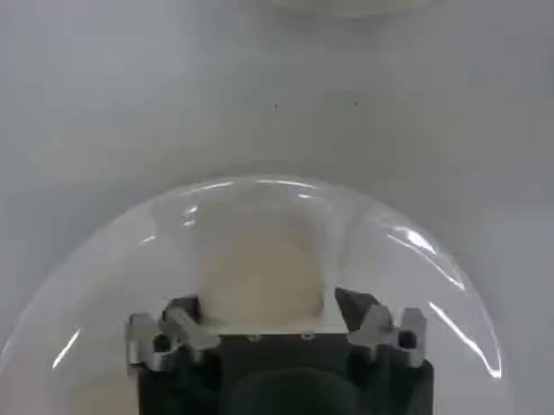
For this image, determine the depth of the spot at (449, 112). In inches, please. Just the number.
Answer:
9.7
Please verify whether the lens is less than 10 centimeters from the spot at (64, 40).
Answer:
No.
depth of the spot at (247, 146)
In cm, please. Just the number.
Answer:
22.8
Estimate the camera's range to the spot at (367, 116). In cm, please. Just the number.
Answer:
23.8
